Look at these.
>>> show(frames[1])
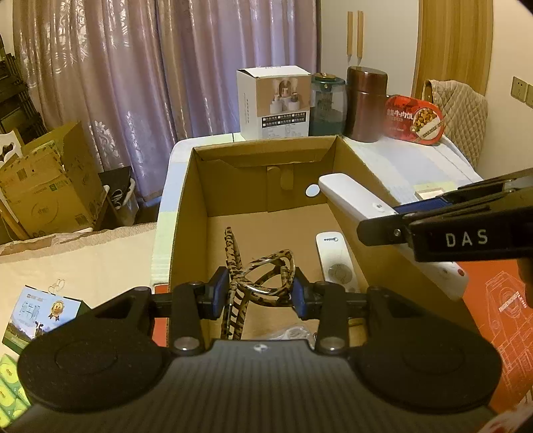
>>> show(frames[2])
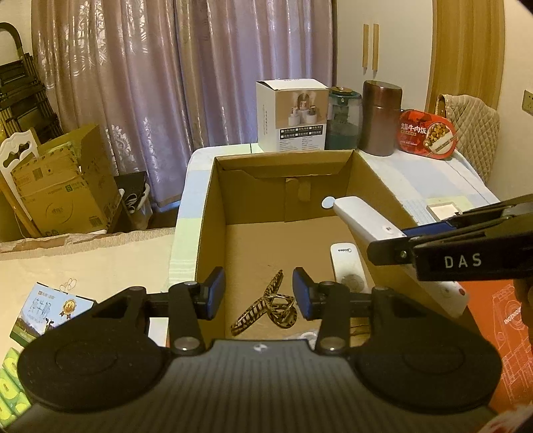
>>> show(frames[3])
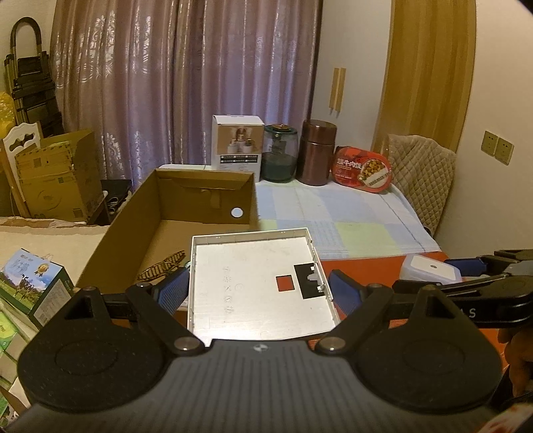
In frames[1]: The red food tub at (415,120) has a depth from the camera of 22.7 inches.
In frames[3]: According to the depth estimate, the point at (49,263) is 21.1 inches from the camera.
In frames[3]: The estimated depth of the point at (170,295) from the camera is 4.4 inches.
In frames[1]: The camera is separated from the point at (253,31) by 43.1 inches.
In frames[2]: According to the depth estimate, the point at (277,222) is 16.5 inches from the camera.
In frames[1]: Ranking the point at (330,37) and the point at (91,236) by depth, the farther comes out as the point at (330,37).
